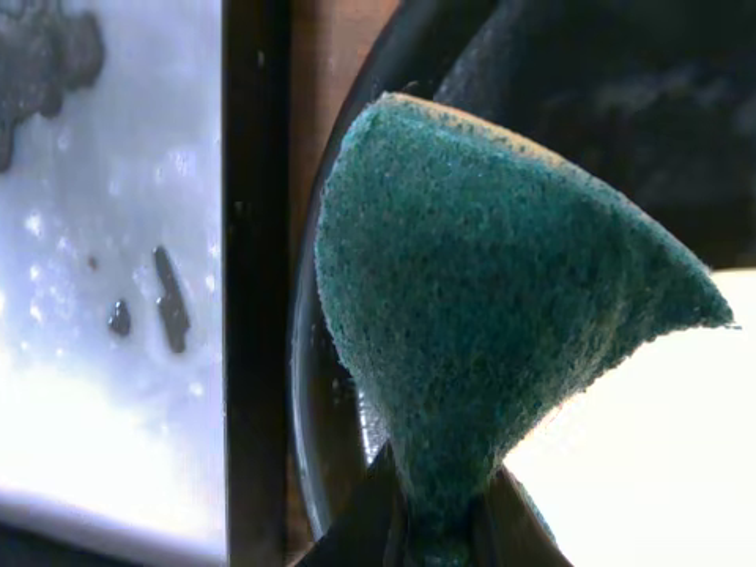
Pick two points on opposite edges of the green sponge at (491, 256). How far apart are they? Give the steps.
Physical size ≈ 4.8 cm
Edge pixels: (345, 366), (596, 179)
Size in the image = sqrt((596 - 345)^2 + (366 - 179)^2) = 313 px
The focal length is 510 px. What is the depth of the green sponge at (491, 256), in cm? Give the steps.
Depth = focal length * physical size / size in the image = 510 * 4.8 / 313 = 7.8 cm
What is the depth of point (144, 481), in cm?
20.9
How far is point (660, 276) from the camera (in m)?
0.078
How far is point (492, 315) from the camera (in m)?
0.073
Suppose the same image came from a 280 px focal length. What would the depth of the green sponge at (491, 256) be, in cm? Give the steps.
Depth = focal length * physical size / size in the image = 280 * 4.8 / 313 = 4.3 cm
